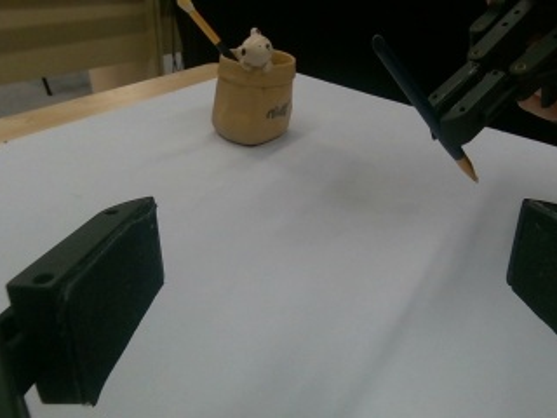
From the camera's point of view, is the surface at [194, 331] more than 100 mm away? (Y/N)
Y
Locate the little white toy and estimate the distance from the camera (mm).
[255, 49], 321 mm
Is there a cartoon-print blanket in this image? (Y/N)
N
